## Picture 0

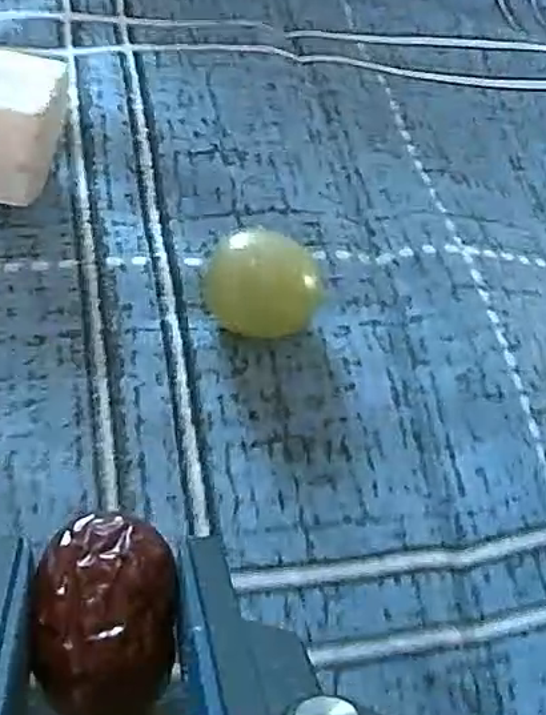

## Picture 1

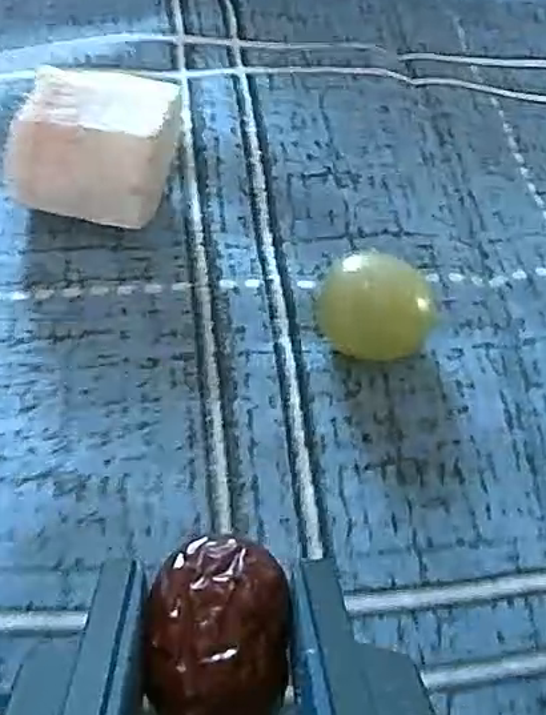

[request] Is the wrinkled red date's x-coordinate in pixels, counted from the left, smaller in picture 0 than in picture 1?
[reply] yes
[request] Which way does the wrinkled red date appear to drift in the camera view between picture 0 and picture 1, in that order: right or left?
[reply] right
